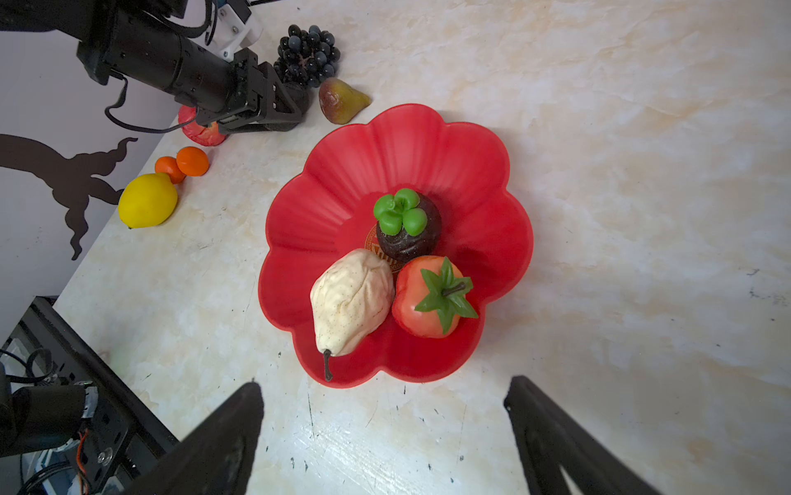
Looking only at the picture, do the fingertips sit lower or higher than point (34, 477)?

Higher

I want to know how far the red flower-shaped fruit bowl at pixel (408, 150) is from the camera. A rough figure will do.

30 cm

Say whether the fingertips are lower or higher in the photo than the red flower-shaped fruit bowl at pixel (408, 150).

Lower

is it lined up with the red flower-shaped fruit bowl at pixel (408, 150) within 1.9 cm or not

No

